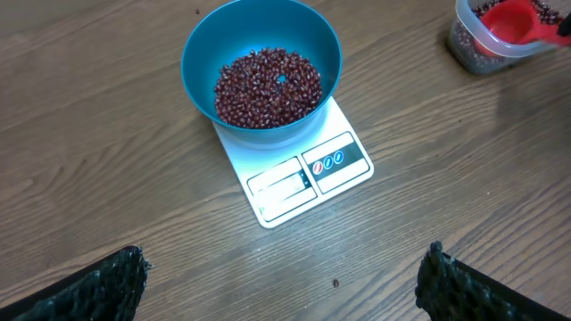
remaining end effector advance to the single stray bean near 336,284?
Approx. 160mm

Can you tell how far the white scale near 307,182 is from the camera?
Approx. 345mm

How far does the blue bowl near 201,53 sit to either side of the jaws?
97mm left

What is the two-direction offset between the gripper axis and the single stray bean near 336,284?
57mm right, 195mm down

Based on this wrist cam shot, is the white scale near 307,182 left of where the TCP is now? Answer yes or no.
No

